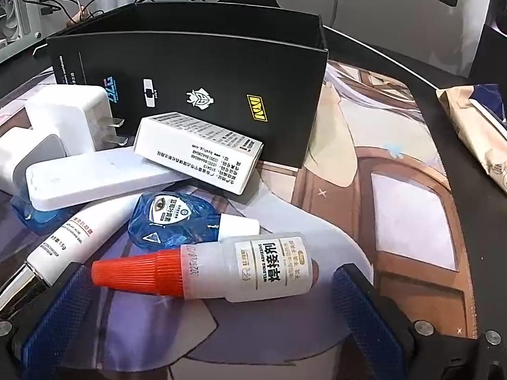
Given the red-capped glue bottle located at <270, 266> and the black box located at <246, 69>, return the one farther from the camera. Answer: The black box.
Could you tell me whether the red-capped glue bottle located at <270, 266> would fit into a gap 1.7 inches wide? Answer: Yes.
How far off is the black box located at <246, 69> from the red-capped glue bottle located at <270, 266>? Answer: 9.4 centimeters.
